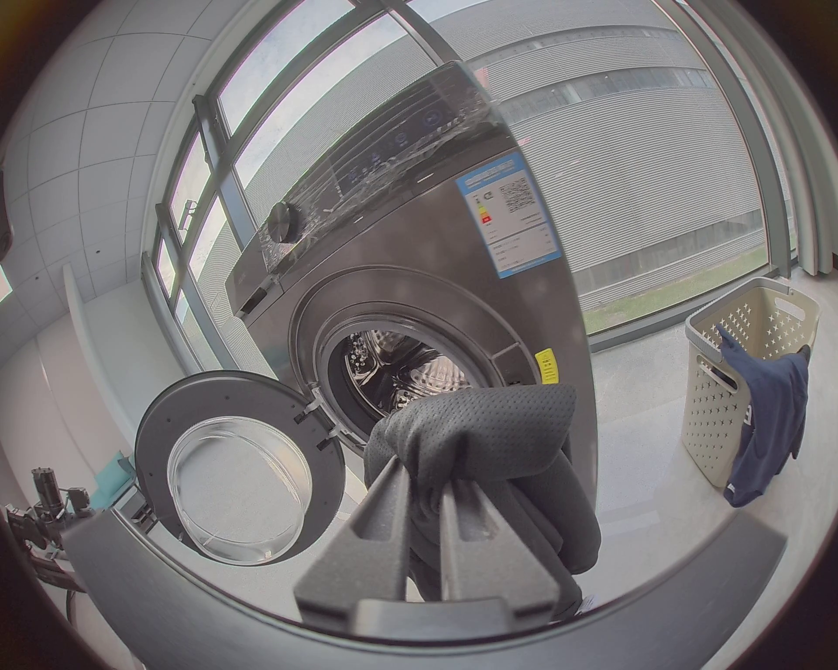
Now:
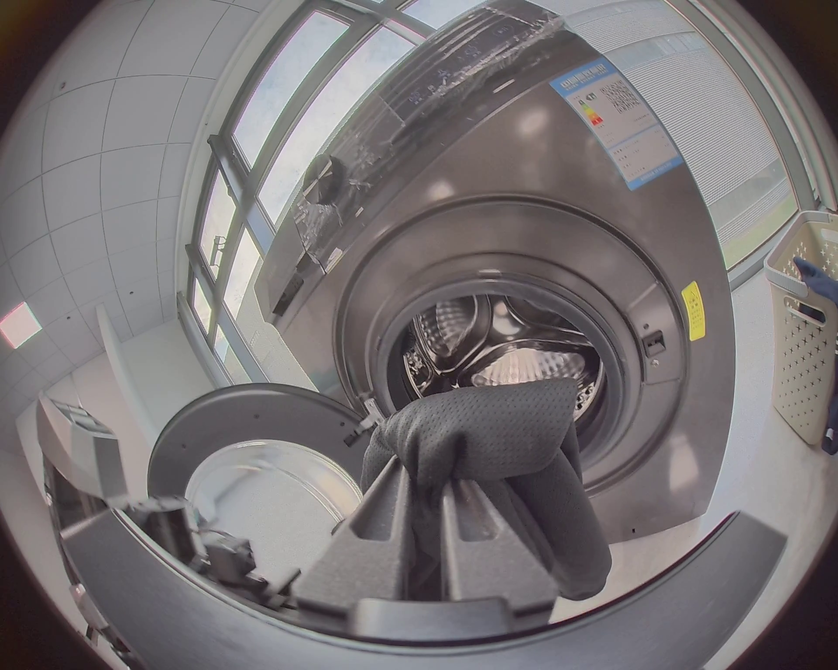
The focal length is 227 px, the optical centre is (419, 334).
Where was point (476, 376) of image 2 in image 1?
[415, 370]
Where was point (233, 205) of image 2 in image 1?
[208, 171]
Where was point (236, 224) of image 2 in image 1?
[209, 191]
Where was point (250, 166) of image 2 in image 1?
[231, 133]
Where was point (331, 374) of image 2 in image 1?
[286, 364]
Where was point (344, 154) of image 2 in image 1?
[300, 205]
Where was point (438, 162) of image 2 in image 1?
[366, 234]
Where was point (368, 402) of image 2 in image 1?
[315, 390]
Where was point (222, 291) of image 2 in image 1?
[188, 255]
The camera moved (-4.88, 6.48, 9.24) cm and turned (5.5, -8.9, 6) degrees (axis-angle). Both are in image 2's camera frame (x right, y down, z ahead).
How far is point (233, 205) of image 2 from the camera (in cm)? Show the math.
Same point in image 1: (208, 171)
Lens distortion: too large to triangulate
Depth ≈ 136.6 cm
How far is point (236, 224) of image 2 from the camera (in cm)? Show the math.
Same point in image 1: (209, 191)
Lens distortion: too large to triangulate
Depth ≈ 145.7 cm
